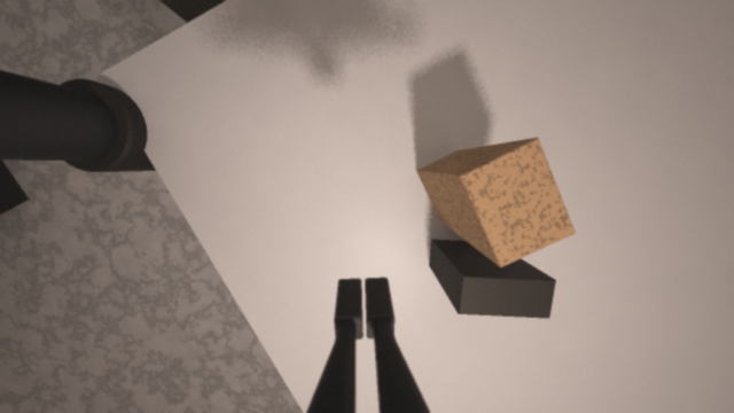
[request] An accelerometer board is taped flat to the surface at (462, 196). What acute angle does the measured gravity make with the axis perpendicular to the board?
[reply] 90°
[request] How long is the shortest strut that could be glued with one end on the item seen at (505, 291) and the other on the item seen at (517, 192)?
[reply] 0.022 metres
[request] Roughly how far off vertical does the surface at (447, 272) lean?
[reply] 0°
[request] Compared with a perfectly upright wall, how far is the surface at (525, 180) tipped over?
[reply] 90°
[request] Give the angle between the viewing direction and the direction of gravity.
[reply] 9°
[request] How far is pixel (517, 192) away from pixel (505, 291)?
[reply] 0.089 metres
